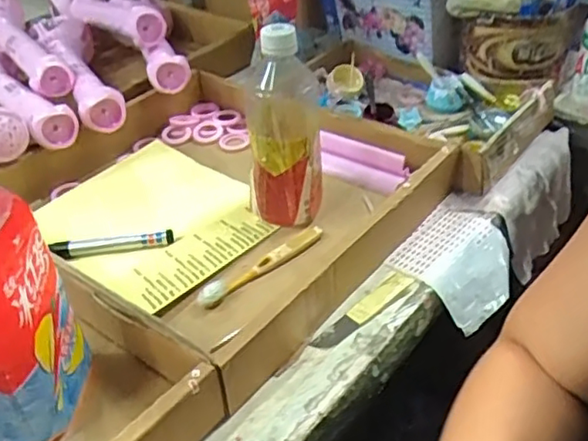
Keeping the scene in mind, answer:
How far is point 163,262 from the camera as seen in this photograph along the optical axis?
553 millimetres

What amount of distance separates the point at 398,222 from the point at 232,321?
174 millimetres

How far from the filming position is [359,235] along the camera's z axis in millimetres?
518

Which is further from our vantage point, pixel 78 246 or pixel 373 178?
pixel 373 178

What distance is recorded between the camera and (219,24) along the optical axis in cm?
94.2

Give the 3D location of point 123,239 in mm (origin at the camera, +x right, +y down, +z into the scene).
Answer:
(-164, 18, 592)

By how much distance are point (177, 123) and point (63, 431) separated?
0.440 meters

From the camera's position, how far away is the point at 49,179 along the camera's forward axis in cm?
68.9

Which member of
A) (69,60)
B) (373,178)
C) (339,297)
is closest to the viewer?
(339,297)

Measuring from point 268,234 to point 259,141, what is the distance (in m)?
0.097

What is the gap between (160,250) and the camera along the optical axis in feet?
1.874

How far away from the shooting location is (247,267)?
554 mm

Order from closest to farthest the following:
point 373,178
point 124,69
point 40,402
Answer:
point 40,402
point 373,178
point 124,69

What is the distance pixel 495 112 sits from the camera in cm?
72.3

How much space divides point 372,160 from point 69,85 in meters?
0.370

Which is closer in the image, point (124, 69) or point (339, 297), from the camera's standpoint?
point (339, 297)

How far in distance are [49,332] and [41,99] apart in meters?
0.375

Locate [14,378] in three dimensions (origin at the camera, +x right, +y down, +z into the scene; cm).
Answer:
(-17.2, 9.7, 38.1)

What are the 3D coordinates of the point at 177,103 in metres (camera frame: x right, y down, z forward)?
(-0.146, -0.147, 0.777)

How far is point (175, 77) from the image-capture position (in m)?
0.754

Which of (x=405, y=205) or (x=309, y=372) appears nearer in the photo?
(x=309, y=372)

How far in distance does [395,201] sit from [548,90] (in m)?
0.289

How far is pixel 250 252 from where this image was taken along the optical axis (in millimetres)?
574
